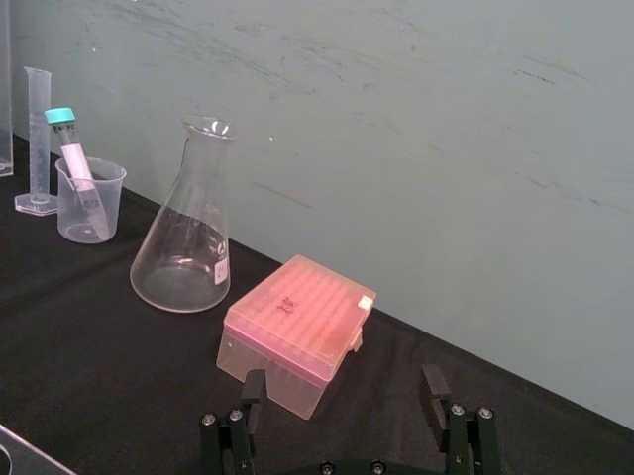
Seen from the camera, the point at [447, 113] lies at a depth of 568 mm.
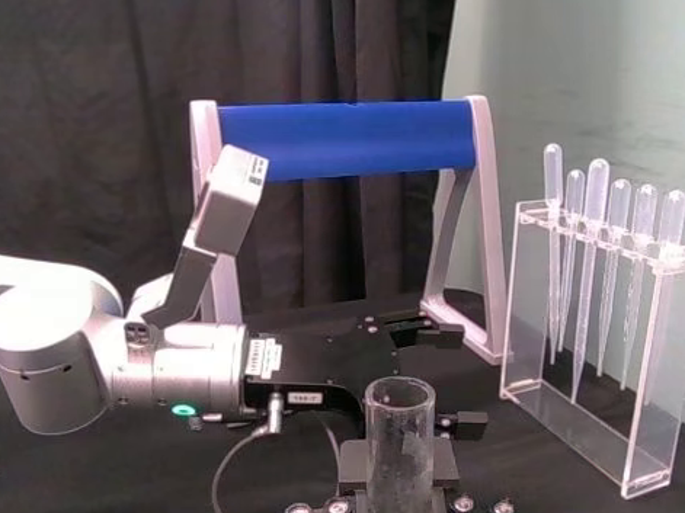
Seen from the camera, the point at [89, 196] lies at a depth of 1153 mm.
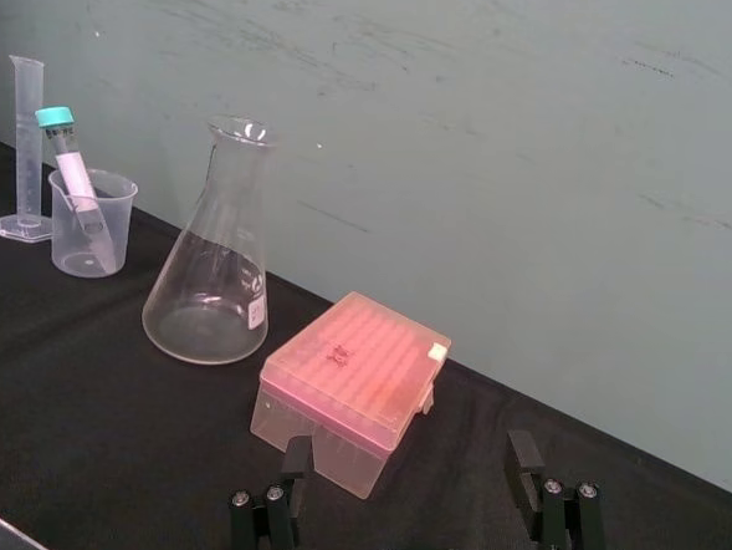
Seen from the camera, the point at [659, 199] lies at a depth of 543 mm.
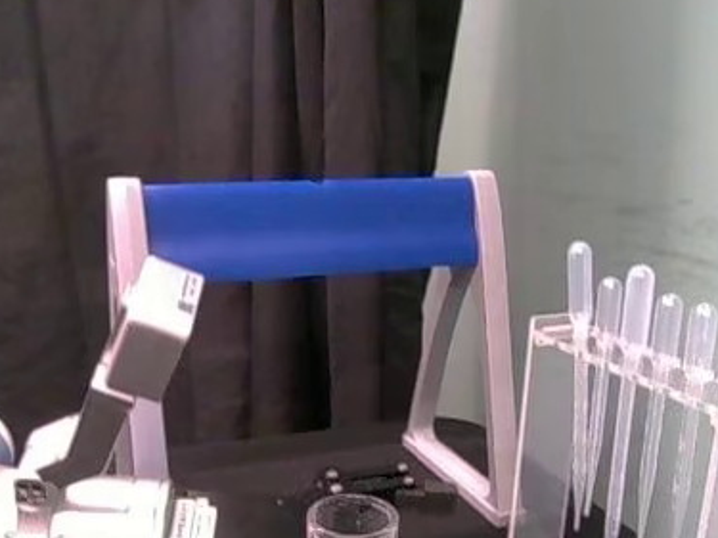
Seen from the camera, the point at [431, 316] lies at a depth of 705 mm.
